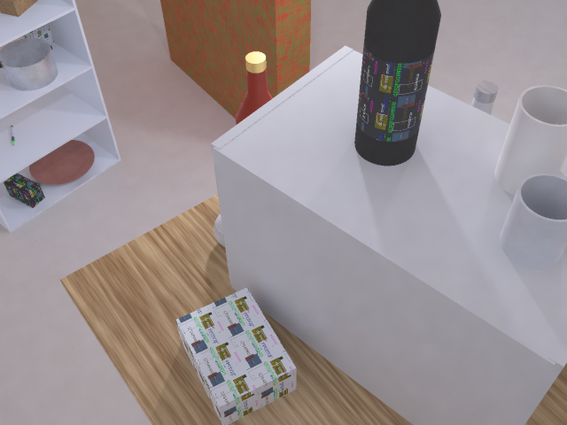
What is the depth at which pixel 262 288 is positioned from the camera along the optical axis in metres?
0.950

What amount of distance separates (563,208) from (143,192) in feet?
6.450

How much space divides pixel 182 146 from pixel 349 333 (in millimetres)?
1890

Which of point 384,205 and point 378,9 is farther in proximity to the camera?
point 384,205

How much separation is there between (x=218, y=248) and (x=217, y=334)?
216mm

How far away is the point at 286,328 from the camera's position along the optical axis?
978 millimetres

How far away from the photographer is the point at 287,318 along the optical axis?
3.130 ft

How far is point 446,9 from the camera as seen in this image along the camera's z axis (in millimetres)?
3257

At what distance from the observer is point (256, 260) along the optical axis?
2.979 feet

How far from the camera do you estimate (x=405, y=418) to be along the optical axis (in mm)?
882

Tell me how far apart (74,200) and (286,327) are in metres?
1.671

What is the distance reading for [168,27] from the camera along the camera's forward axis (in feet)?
9.304

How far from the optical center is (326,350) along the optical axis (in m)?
0.926

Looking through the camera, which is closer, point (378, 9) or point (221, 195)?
point (378, 9)

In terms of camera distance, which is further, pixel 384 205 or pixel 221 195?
pixel 221 195

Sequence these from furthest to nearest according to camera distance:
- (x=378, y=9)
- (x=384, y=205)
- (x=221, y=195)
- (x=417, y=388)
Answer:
(x=221, y=195) → (x=417, y=388) → (x=384, y=205) → (x=378, y=9)

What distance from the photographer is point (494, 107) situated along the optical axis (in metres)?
2.746

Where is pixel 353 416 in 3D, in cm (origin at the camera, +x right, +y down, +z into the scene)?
(9.8, 28.5, 88.7)

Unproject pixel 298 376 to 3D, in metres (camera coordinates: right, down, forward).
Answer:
(0.021, 0.240, 0.928)

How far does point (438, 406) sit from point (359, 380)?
0.464 feet

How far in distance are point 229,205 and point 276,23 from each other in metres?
1.369

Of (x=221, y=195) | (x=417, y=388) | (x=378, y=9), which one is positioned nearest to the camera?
(x=378, y=9)

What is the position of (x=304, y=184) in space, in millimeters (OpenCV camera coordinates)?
(25, -33, 754)
